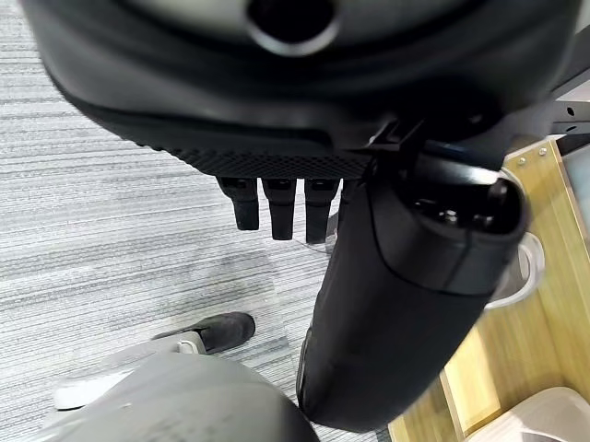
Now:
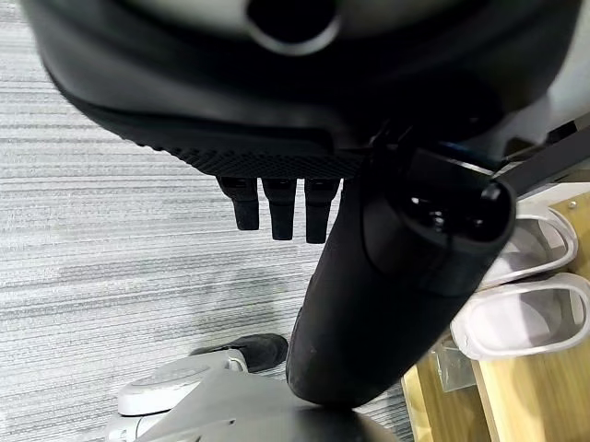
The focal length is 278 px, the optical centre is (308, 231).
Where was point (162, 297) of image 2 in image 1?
[114, 285]
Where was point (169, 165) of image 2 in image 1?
[105, 141]
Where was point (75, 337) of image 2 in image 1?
[22, 334]
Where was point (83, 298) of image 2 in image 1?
[25, 293]
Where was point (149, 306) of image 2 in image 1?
[100, 295]
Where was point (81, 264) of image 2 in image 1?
[17, 257]
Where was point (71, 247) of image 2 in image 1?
[4, 239]
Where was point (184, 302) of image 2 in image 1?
[139, 288]
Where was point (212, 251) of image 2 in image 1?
[165, 233]
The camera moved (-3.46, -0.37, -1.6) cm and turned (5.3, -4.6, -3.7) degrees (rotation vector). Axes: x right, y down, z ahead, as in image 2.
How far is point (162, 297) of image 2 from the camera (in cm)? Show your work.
Match in image 1: (114, 285)
Lens distortion: small
With the camera's turn undone = (114, 285) rotated by (-5.3, 4.6, 3.7) degrees = (138, 297)
Disparity in x = 138 - 162 = -24 px
Pixels from centre = 138 - 308 = -170 px
Depth = (focal length × move right - pixels from centre × move ahead) / disparity = (278 × (-3.46) - (-170) × (-1.6)) / (-24) = (-961.88 - 272) / (-24) = -1233.88 / (-24) = 51.4 cm
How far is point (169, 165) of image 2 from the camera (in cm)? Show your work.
Match in image 1: (105, 141)
Lens distortion: small
With the camera's turn undone = (105, 141) rotated by (-5.3, 4.6, 3.7) degrees = (147, 161)
Disparity in x = 147 - 169 = -22 px
Pixels from centre = 147 - 308 = -161 px
Depth = (focal length × move right - pixels from centre × move ahead) / disparity = (278 × (-3.46) - (-161) × (-1.6)) / (-22) = (-961.88 - 257.6) / (-22) = -1219.48 / (-22) = 55.4 cm
